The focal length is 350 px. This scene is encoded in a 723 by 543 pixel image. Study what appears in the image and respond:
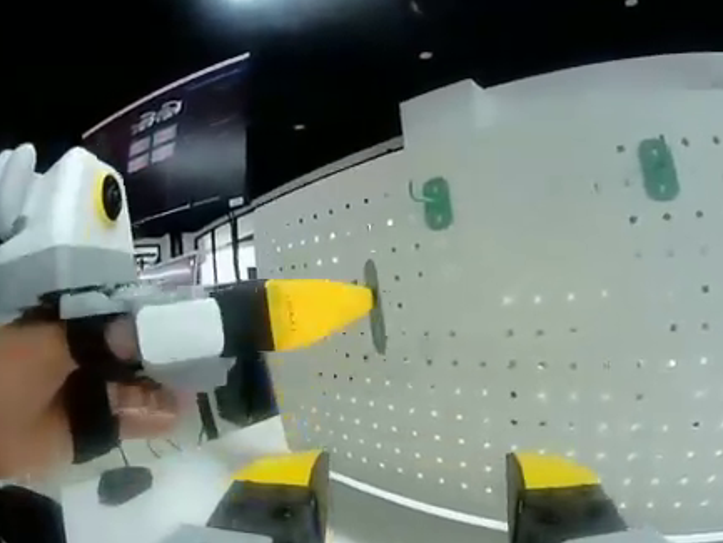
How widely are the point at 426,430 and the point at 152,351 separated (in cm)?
27.9

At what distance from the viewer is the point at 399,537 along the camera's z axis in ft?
0.923

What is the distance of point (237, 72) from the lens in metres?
0.647

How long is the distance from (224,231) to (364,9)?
178.05 inches

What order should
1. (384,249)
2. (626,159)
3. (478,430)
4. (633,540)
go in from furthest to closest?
(384,249) → (478,430) → (626,159) → (633,540)

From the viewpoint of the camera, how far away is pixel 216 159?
644 mm

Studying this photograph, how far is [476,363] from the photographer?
0.275 meters

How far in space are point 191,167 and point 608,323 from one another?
0.742 m

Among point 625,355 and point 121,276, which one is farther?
point 625,355

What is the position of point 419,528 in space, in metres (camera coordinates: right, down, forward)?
(0.051, 0.263, 0.288)

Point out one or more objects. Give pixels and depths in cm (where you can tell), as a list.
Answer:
- white pegboard (606, 296): 20.3 cm
- hook (376, 308)

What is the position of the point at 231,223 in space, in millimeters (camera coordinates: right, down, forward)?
(-2236, -830, 5722)

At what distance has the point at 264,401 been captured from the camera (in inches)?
96.22

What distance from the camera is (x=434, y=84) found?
2746 mm

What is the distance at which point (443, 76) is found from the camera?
2.618 m

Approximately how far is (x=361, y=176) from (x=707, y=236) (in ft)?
1.011

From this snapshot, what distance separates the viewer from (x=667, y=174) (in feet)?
0.545

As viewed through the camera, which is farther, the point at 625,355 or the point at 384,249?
the point at 384,249
